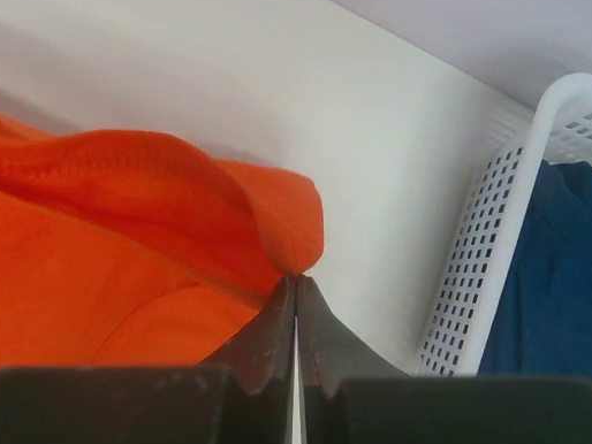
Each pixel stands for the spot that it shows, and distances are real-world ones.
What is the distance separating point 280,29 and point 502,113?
0.205 meters

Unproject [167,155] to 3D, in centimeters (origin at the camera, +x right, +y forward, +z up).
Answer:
(-5.9, 20.7, 3.0)

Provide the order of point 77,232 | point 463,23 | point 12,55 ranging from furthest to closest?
point 463,23, point 12,55, point 77,232

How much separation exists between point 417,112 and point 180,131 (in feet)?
0.624

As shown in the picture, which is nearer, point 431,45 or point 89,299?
point 89,299

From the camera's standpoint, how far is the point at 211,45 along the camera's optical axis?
1.074 feet

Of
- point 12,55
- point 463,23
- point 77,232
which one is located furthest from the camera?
point 463,23

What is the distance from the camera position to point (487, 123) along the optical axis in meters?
0.390

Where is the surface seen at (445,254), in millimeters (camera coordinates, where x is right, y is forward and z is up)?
(124, 373, -28)

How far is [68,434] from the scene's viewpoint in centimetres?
3.1

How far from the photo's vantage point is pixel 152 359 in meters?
0.244

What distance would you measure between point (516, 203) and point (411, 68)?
15.6 cm

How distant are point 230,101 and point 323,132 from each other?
0.073m

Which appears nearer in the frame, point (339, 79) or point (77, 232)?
point (77, 232)

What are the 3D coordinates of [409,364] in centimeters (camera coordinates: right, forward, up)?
(9.2, 35.9, -11.6)

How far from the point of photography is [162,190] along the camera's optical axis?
0.724ft

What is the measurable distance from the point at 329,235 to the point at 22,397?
317 millimetres

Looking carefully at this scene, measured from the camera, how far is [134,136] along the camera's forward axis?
0.660 feet

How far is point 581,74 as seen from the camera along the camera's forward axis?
0.970ft

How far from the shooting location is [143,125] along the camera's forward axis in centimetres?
31.2

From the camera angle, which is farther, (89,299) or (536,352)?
(536,352)

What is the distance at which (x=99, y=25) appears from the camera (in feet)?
1.007

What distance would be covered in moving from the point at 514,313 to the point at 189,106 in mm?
270
